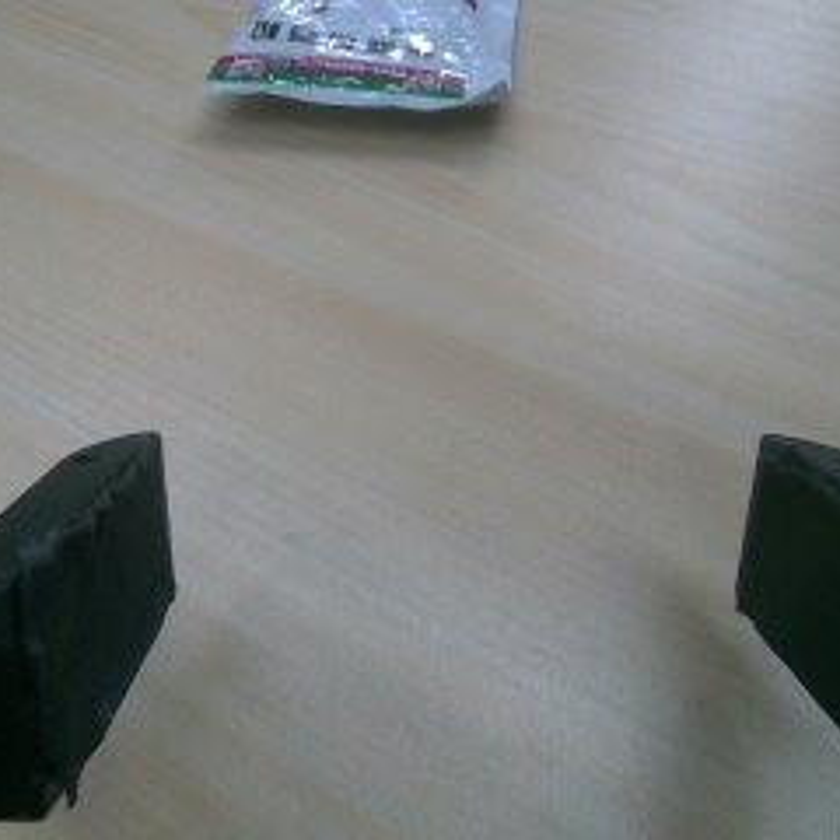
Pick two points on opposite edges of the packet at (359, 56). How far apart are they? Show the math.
Actual span ≈ 6.9 cm
Edges: (218, 56), (512, 56)
Span in pixels = 512 − 218 = 294 px
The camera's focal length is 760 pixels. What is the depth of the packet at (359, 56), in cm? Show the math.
Depth = focal length × actual span ÷ span in pixels = 760 × 6.9 ÷ 294 = 17.8 cm
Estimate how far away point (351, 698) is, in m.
0.107
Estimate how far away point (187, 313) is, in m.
0.146
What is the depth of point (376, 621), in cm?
11.3
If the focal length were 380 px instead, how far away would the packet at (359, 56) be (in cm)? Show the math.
Depth = focal length × actual span ÷ span in pixels = 380 × 6.9 ÷ 294 = 8.9 cm
